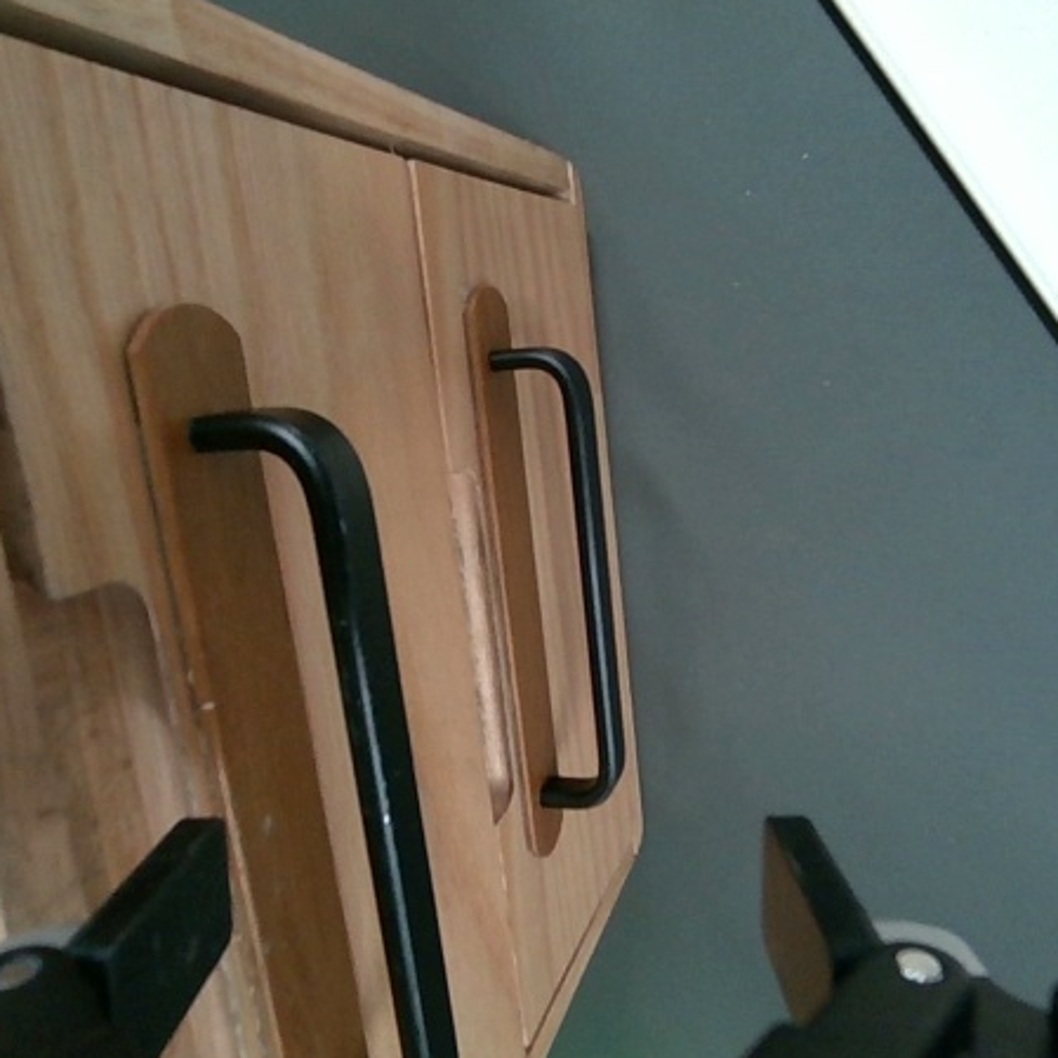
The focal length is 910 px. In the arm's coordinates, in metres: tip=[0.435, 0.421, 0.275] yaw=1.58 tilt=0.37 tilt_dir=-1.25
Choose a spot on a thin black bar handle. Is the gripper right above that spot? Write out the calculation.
Thin black bar handle: at (305, 439)
Going straight down, the gripper lands at: (746, 490)
Offset right in the image ≈ -0.040 m
Offset up in the image ≈ 0.064 m
Image right, in the arm's axes = (cos(yaw), sin(yaw)) = (cos(1.58), sin(1.58)) = (-0.009, 1.000)
Image up, in the arm's axes = (-sin(yaw), cos(yaw)) = (-1.000, -0.009)
Move = offset right × image right + offset up × image up = -0.040 × (-0.009, 1.000) + 0.064 × (-1.000, -0.009) = (-0.064, -0.041) m
Target = tip + move = (0.435, 0.421) + (-0.064, -0.041) = (0.371, 0.380) m
Length of the move = √((-0.064)² + (-0.041)²) = 0.076 m
Lined up (within 0.02 m)? 0.076 ≥ 0.02, so no
